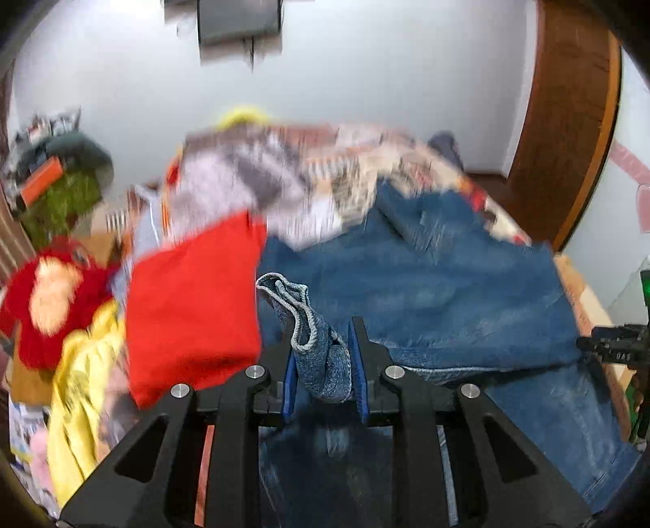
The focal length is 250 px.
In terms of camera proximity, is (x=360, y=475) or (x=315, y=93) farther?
(x=315, y=93)

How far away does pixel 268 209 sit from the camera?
1.460ft

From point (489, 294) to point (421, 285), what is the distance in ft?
0.319

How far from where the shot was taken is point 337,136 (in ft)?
1.986

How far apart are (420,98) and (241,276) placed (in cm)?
152.1

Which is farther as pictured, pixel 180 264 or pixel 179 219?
pixel 179 219

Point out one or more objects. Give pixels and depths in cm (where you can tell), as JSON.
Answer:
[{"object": "red garment", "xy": [191, 309], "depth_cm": 26.2}, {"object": "bunched denim cuff", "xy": [321, 358]}]

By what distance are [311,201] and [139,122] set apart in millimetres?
1231

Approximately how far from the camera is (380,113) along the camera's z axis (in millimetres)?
1242

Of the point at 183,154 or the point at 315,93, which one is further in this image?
the point at 315,93

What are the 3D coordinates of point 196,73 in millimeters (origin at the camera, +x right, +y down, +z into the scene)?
(-637, -926, 839)

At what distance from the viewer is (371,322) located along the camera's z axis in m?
0.234

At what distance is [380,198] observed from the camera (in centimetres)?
32.8

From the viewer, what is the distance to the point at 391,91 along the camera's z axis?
1.150 m

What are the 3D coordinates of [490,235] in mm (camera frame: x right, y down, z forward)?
(268, -43, 343)

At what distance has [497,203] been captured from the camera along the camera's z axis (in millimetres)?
1452

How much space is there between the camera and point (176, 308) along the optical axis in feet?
0.855

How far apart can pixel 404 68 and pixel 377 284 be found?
141.9cm
